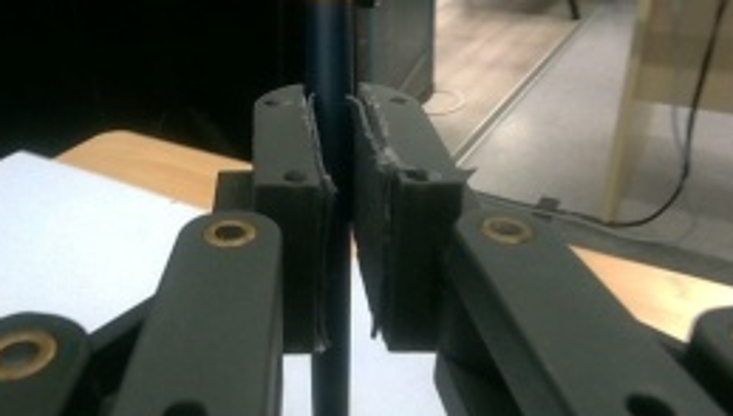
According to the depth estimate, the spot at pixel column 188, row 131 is 1.5 metres from the camera.
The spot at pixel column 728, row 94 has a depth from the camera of 1.3 metres.
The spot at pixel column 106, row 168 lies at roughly 0.5 metres from the camera.
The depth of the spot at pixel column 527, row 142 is 2.0 metres.
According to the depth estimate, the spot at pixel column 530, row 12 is 3.2 metres from the camera.
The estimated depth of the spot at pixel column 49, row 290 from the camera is 0.4 metres.
